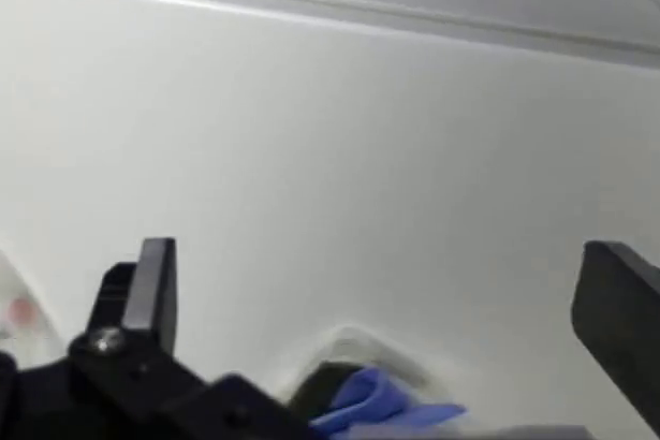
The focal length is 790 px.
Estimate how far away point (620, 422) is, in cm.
53.3
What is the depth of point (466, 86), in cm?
43.7
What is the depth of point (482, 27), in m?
0.439
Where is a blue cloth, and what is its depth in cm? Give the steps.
Position in the image: (370, 402)
Edge pixels: (381, 369), (389, 426)
Size in pixels = sqrt((389 - 381)**2 + (426 - 369)**2) = 58 px
Actual size ~ 3.4 cm
Distance from the camera = focal length * actual size / size in pixels = 790 * 3.4 / 58 = 46.3 cm
